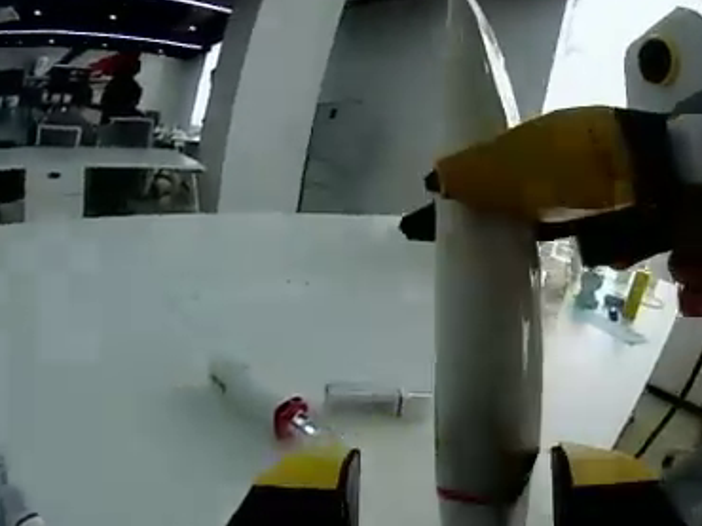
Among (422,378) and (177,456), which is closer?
(177,456)

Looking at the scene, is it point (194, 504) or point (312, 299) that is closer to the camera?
point (194, 504)

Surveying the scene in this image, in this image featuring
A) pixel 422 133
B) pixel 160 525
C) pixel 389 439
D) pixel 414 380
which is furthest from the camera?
pixel 422 133

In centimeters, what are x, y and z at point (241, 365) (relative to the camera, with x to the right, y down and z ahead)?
(-12.2, 10.8, 41.4)

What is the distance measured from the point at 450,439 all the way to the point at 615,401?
541 mm

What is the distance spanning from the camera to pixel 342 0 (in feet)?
8.848

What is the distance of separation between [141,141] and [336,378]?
3.324 meters

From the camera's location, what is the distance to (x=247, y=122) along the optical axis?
2712 mm

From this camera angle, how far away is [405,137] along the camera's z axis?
3.143 metres

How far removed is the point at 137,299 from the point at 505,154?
2.092 feet

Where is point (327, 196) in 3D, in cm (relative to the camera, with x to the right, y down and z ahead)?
(-23.9, -62.9, 381.6)

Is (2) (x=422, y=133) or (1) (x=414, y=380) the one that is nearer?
(1) (x=414, y=380)

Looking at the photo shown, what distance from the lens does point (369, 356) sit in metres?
0.549

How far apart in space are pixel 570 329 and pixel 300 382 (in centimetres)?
58.6

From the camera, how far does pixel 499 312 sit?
0.315 feet

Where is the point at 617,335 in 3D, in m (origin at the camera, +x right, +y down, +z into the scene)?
(0.580, 0.164, 0.732)

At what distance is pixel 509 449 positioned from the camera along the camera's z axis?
0.309 feet

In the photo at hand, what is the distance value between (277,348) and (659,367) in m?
2.309

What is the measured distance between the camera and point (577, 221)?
0.133 meters

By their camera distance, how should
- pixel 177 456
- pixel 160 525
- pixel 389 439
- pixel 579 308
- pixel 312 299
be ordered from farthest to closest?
pixel 579 308
pixel 312 299
pixel 389 439
pixel 177 456
pixel 160 525

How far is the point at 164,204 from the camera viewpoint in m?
3.314

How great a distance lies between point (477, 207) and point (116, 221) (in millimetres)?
1097

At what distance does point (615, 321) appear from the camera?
0.810 metres
